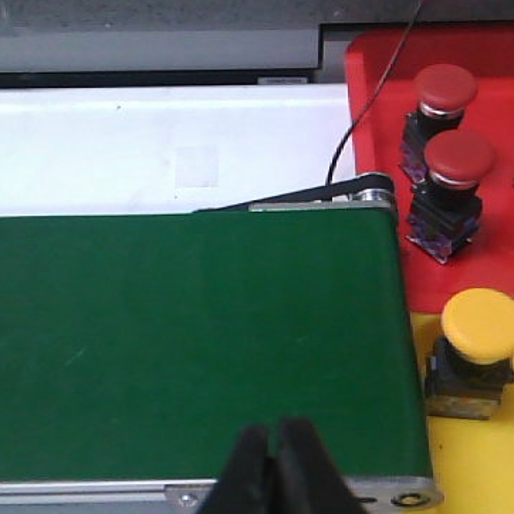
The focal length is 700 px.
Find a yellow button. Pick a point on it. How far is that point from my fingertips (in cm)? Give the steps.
Where the fingertips would meet: pixel (288, 478), depth: about 11.7 cm
Yellow button: pixel (484, 327), depth: about 31.3 cm
Ahead = object depth - fingertip depth = 31.3 - 11.7 = 19.6 cm
Right of the fingertips: about 9.3 cm
Down from the fingertips: about -1.4 cm
Straight-line distance = sqrt(ahead^2 + right^2 + down^2) = sqrt(19.6^2 + 9.3^2 + (-1.4)^2) = 21.7 cm
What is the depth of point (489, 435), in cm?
36.3
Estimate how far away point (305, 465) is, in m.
0.095
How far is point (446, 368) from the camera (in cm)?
34.2
